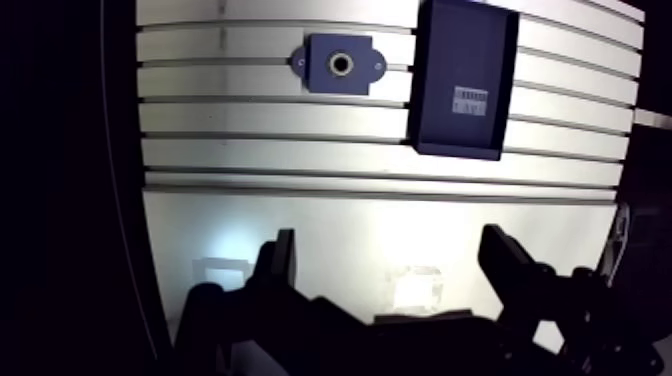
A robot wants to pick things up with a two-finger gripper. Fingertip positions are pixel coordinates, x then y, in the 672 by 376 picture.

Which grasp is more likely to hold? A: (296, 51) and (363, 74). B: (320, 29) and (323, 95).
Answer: B

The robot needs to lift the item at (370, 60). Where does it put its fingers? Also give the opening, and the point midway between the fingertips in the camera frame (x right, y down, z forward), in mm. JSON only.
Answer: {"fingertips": [[337, 98], [342, 29]], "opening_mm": 90, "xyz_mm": [23, -161, 464]}

